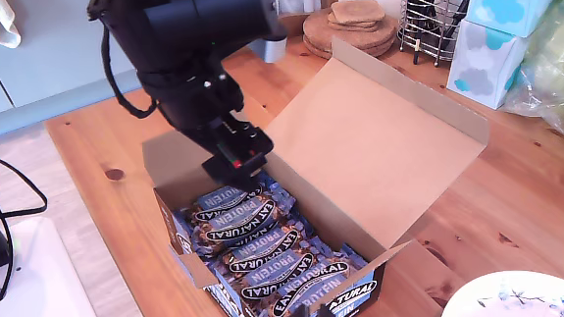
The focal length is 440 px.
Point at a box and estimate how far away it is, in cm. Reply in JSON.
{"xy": [487, 53], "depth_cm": 69.7}
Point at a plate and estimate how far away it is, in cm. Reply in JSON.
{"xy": [533, 301], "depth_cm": 47.3}
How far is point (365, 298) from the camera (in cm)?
46.2
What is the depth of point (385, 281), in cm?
51.3
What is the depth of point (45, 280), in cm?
51.5
